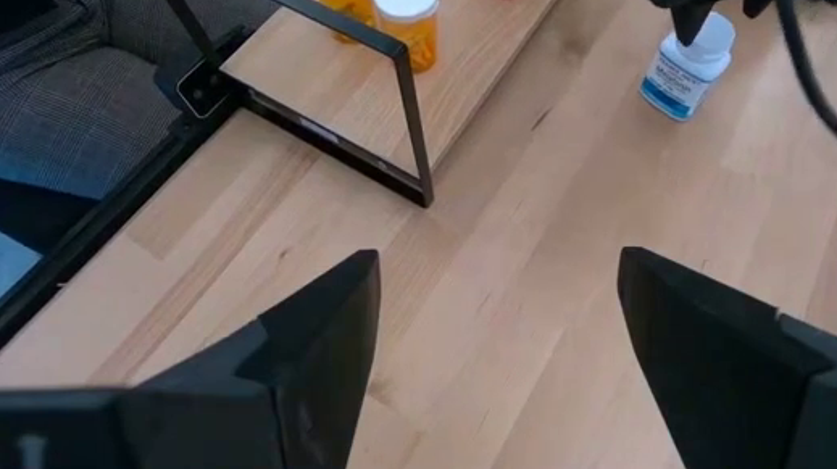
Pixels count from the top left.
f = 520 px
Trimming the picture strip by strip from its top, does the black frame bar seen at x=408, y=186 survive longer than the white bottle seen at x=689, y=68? yes
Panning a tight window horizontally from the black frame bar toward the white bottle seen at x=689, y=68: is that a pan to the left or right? right
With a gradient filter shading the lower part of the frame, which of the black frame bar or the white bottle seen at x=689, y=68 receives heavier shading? the black frame bar
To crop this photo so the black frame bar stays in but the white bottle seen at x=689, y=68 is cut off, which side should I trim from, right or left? right
